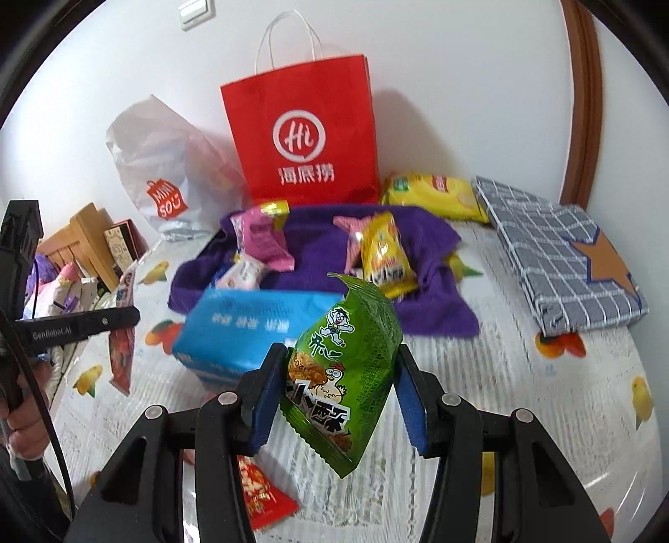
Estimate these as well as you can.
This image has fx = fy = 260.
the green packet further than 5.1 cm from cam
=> yes
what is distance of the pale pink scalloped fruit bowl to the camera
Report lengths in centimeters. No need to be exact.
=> not in frame
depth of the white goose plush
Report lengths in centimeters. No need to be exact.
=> not in this picture
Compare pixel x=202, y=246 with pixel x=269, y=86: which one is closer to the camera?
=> pixel x=269, y=86
